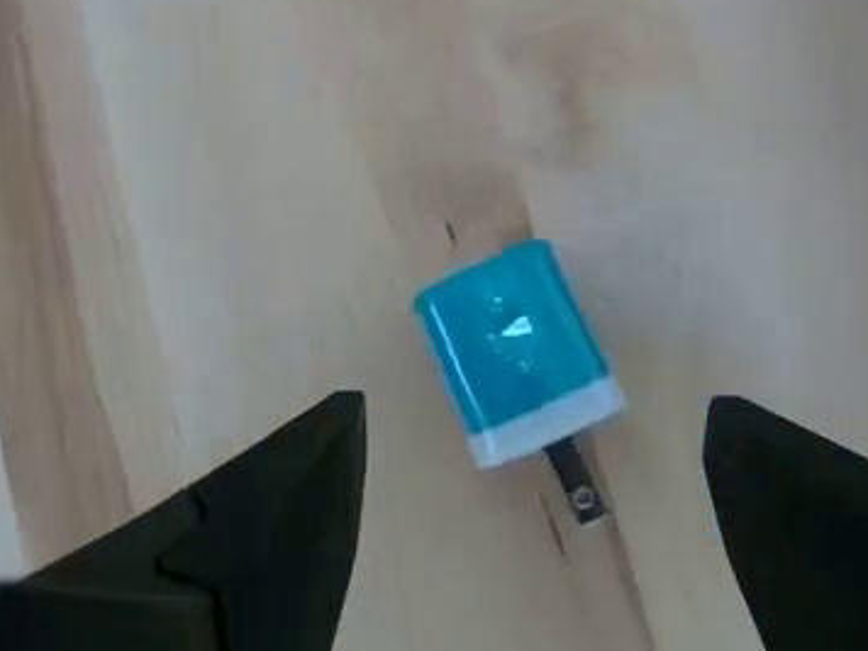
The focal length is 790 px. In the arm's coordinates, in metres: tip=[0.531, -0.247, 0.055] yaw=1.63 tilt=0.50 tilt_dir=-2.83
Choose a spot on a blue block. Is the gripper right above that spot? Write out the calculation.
Blue block: pixel (530, 384)
Going straight down, the gripper lands at: (548, 422)
Error right in the picture ≈ -0.003 m
Error up in the picture ≈ 0.007 m
Picture right, in the arm's axes = (cos(yaw), sin(yaw)) = (cos(1.63), sin(1.63)) = (-0.059, 0.998)
Picture up, in the arm's axes = (-sin(yaw), cos(yaw)) = (-0.998, -0.059)
Move = error right * picture right + error up * picture up = -0.003 * (-0.059, 0.998) + 0.007 * (-0.998, -0.059) = (-0.007, -0.003) m
Goal = tip + move = (0.531, -0.247) + (-0.007, -0.003) = (0.524, -0.250) m
Length of the move = sqrt((-0.007)^2 + (-0.003)^2) = 0.008 m
Lined up (within 0.02 m)? 0.008 < 0.02, so yes
